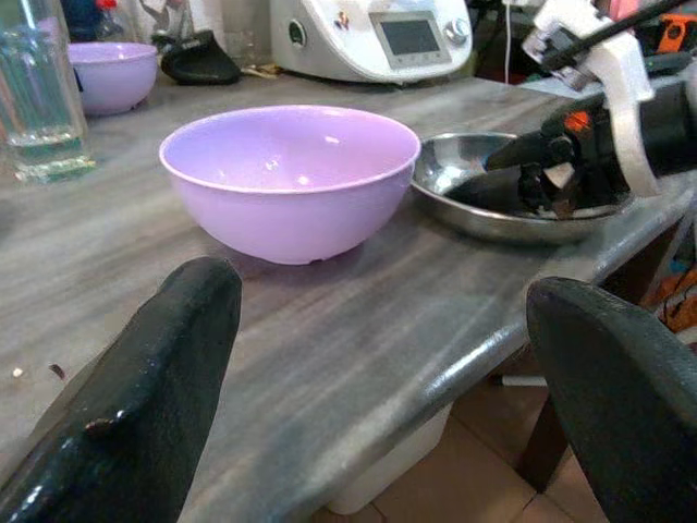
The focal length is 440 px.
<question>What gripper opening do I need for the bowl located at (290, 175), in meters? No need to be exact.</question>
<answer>Around 0.12 m, I'd say.</answer>
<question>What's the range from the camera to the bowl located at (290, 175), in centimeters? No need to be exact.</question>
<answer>31 cm.</answer>
